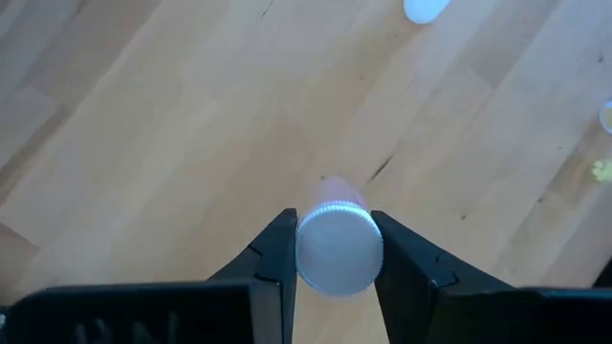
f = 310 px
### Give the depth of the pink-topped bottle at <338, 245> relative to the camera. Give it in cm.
about 9.0 centimeters

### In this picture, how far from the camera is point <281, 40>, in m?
about 0.273 meters

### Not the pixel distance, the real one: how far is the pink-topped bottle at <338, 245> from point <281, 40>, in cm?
about 23.2 centimeters

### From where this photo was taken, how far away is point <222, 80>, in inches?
about 10.6 inches

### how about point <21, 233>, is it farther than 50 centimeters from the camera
no

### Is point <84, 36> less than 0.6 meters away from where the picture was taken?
yes

